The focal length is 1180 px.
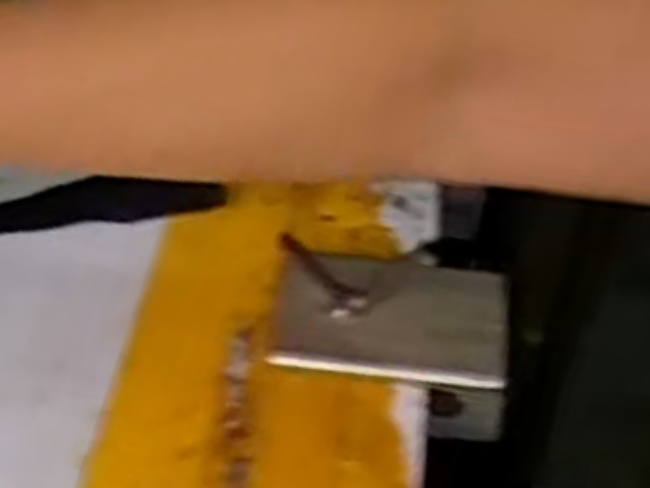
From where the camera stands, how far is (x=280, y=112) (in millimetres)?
348

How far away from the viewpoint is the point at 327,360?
0.422 meters

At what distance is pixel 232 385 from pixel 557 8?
6.84 inches

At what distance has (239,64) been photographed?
0.336 metres

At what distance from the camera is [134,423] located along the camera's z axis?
40.1 cm

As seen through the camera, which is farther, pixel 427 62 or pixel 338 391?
pixel 338 391

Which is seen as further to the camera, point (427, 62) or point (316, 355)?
point (316, 355)

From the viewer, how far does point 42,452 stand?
39.0cm

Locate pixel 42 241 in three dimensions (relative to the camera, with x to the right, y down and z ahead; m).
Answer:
(-0.108, -0.001, 0.453)

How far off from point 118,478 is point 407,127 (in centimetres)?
14.9

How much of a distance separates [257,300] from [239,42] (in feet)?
0.434

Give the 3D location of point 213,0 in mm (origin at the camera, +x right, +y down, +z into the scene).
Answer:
(-32, -71, 346)

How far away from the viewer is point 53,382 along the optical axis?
0.413 meters

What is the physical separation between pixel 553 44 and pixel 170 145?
117 mm

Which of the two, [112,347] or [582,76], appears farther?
[112,347]

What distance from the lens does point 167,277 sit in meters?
0.447

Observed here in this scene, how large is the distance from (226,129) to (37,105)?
0.056 meters

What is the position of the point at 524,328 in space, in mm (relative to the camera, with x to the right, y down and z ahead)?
(222, 94, 1316)

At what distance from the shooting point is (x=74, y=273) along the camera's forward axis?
44.5cm

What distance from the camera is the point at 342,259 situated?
453 mm

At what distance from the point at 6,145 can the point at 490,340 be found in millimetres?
185
